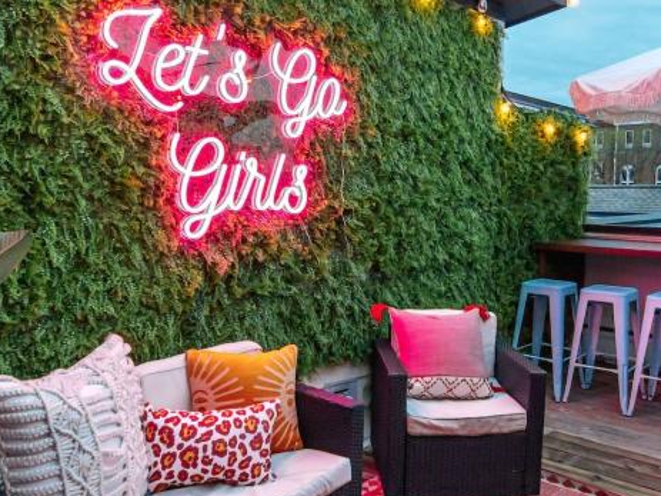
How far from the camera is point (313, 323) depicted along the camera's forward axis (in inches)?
140

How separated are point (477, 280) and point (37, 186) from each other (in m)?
2.87

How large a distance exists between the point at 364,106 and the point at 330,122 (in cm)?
28

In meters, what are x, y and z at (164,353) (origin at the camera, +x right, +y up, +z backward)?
(-0.71, -0.47, -3.00)

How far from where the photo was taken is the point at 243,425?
244 centimetres

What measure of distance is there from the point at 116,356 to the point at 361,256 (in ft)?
5.32

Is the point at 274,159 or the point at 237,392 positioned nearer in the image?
the point at 237,392

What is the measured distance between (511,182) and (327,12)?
6.39ft

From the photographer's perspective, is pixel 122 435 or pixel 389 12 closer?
pixel 122 435

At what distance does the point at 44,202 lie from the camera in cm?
262

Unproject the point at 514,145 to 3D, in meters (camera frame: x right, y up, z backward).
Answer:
(1.38, 0.76, -4.68)

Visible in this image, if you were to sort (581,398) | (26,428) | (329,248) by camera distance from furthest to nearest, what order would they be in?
(581,398) > (329,248) > (26,428)

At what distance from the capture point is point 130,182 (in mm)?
2839

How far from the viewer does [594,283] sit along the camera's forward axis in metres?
5.31

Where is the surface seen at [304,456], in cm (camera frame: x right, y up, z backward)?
(-9, -84, -264)

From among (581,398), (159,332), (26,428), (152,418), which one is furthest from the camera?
(581,398)

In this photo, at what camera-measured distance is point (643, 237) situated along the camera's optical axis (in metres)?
5.07

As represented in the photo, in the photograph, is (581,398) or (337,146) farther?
(581,398)

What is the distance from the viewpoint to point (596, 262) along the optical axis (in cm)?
531

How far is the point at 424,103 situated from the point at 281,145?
1.13 metres

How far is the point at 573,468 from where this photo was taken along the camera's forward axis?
338 cm

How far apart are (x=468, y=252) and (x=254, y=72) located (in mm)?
1955

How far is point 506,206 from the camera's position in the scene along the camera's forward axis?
15.3 ft
